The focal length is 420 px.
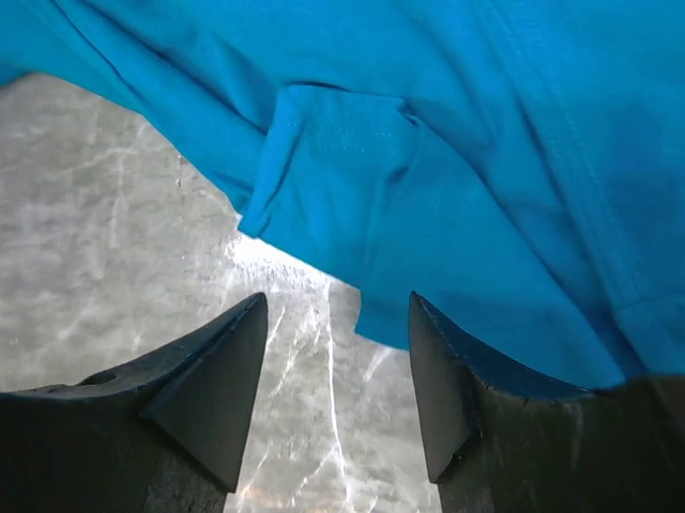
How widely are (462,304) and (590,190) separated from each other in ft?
0.194

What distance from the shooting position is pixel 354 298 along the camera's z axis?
18.6 centimetres

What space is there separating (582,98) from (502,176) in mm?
35

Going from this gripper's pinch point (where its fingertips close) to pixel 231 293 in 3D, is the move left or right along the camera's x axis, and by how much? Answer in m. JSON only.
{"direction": "left", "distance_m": 0.052}

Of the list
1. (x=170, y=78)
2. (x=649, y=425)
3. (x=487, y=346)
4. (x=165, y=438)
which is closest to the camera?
(x=649, y=425)

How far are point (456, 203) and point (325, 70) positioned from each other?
0.224 ft

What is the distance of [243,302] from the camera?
138mm

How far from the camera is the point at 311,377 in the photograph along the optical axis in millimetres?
201

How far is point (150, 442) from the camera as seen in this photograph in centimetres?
6.7

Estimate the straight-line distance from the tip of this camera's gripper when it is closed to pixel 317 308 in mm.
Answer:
45

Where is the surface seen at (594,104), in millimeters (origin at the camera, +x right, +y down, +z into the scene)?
(80, -49, 136)

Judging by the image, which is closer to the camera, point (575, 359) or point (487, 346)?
point (487, 346)

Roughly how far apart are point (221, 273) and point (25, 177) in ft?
0.412

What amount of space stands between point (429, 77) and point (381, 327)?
0.099m

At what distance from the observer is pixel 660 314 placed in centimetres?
13.7

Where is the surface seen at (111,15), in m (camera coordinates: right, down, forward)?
(-0.101, -0.101, 0.176)

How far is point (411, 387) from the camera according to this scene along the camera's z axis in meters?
0.188

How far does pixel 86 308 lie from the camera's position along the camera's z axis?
0.232 metres

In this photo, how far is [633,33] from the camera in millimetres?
130

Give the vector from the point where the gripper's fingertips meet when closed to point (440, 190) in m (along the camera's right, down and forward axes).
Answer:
(0.038, -0.042, 0.006)

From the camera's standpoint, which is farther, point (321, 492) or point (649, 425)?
point (321, 492)

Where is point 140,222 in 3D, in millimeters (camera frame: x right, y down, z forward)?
(-105, -16, 209)

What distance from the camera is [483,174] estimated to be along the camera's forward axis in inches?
6.06

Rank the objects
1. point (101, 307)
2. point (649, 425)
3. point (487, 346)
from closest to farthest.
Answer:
point (649, 425), point (487, 346), point (101, 307)

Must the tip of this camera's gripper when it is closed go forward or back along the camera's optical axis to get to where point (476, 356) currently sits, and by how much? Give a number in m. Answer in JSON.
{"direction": "back", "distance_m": 0.058}

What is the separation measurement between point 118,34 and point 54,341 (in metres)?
0.179

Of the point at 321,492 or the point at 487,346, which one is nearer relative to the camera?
the point at 487,346
